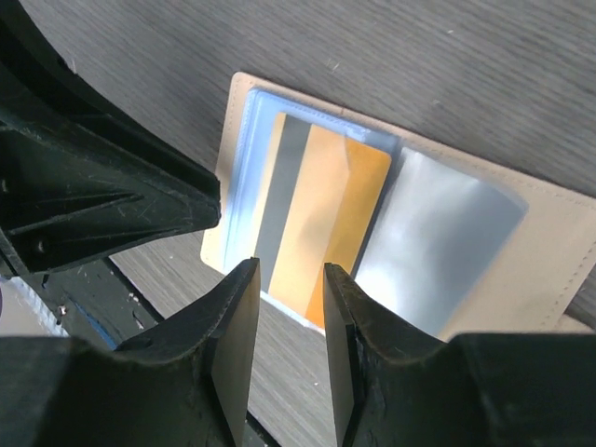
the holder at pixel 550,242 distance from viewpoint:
13 centimetres
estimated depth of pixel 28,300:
37 centimetres
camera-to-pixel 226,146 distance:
20 centimetres
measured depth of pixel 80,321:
32 centimetres
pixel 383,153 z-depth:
15 centimetres
